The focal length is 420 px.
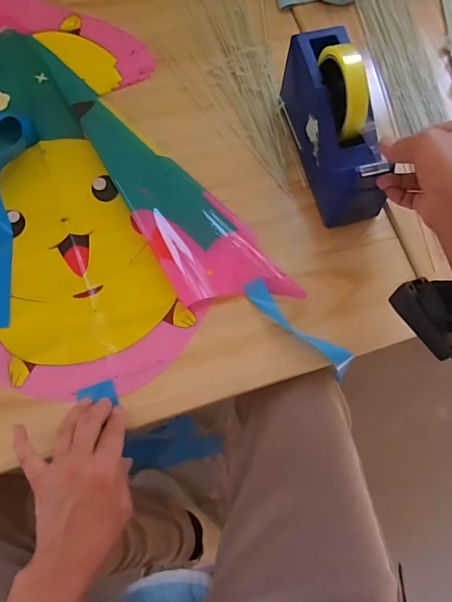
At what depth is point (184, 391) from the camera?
461mm

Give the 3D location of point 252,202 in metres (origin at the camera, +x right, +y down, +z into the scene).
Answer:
(0.033, -0.120, 0.524)

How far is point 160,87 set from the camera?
578 millimetres

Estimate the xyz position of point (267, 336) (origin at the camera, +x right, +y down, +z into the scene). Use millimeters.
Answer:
(47, 41, 473)

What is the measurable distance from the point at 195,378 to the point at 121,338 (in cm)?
9.4

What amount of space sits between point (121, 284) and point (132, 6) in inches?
16.61

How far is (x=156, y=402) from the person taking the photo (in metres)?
0.455

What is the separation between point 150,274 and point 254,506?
28.0 cm

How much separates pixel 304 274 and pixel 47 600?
15.47 inches

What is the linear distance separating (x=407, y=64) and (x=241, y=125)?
0.831 ft

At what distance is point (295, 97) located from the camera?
1.684ft

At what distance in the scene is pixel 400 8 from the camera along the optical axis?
619 millimetres

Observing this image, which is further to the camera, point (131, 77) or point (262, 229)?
point (131, 77)

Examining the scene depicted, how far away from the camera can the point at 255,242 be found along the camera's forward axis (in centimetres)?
50.7

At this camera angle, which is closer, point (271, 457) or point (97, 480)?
point (97, 480)

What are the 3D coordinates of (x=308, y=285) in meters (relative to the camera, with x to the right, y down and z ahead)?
(0.098, -0.017, 0.493)

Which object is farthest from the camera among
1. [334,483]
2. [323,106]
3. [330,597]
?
[323,106]

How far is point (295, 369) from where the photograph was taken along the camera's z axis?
46.3cm

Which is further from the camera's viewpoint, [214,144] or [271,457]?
[214,144]

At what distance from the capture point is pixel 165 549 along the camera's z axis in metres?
0.669

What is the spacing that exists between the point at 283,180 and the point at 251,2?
29.3 centimetres

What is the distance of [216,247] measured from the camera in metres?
0.498

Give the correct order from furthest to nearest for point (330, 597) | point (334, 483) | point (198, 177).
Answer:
point (198, 177)
point (334, 483)
point (330, 597)
